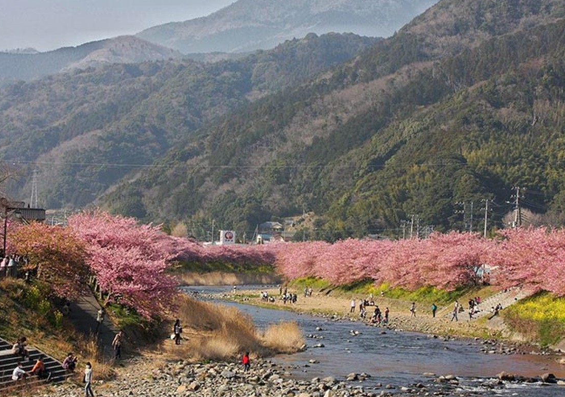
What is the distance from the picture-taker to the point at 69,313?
155 feet

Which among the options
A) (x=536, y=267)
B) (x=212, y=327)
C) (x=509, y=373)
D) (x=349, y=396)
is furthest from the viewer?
(x=536, y=267)

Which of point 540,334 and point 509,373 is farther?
point 540,334

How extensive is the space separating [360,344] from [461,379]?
50.3ft

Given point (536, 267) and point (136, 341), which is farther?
point (536, 267)

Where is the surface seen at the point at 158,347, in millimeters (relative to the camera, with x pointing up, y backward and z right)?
(-8366, -50088, -7004)

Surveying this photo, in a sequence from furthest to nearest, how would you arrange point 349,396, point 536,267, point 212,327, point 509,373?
1. point 536,267
2. point 212,327
3. point 509,373
4. point 349,396

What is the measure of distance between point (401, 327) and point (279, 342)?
22139 millimetres

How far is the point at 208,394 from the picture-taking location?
122 ft

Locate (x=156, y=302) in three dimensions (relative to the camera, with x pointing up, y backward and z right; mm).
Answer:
(-5979, -50999, -7219)

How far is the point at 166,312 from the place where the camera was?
54997 mm

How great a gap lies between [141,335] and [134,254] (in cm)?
476

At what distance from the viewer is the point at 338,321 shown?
77.9 metres

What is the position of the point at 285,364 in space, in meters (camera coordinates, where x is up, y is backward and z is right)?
(-8.79, -47.07, 0.15)

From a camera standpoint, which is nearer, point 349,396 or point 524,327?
point 349,396

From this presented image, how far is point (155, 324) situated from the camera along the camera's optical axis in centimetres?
5537

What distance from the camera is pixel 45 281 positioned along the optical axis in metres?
46.8

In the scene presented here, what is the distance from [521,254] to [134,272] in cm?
3525

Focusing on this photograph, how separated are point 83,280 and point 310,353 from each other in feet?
45.8

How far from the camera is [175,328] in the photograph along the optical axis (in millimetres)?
51061

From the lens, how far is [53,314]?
44.4 metres

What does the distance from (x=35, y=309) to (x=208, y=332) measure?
14.0m

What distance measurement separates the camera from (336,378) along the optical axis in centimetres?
4289
